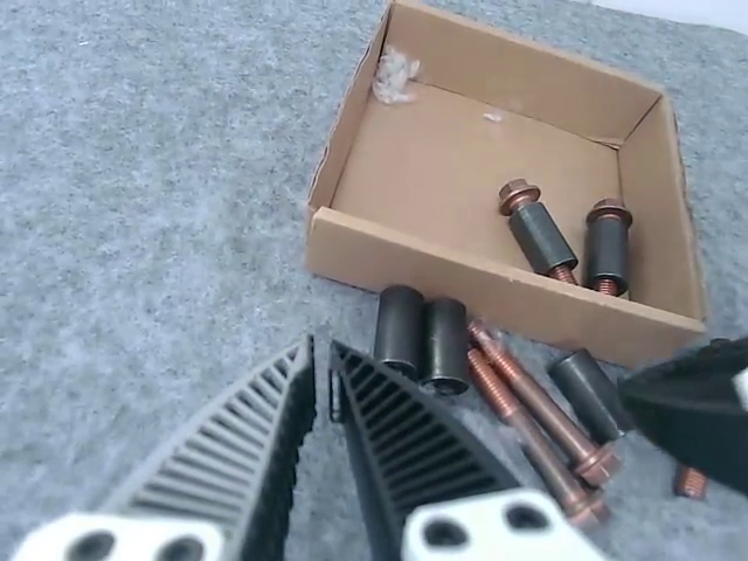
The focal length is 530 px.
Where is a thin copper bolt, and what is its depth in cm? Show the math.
Pixel: (692, 490)
Opposite edges: (676, 479), (706, 486)
Apparent span = sqrt((706 - 676)^2 + (486 - 479)^2) = 31 px
Physical span ≈ 1.2 cm
Distance from the camera = focal length * physical span / apparent span = 530 * 1.2 / 31 = 20.5 cm
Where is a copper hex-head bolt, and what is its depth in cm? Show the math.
Pixel: (539, 236)
Opposite edges: (519, 244), (555, 225)
Apparent span = sqrt((555 - 519)^2 + (244 - 225)^2) = 41 px
Physical span ≈ 1.8 cm
Distance from the camera = focal length * physical span / apparent span = 530 * 1.8 / 41 = 23.3 cm
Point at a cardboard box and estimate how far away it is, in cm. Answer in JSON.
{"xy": [403, 198], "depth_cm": 25.5}
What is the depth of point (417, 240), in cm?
19.1
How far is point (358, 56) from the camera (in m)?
0.31
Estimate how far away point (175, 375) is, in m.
0.19
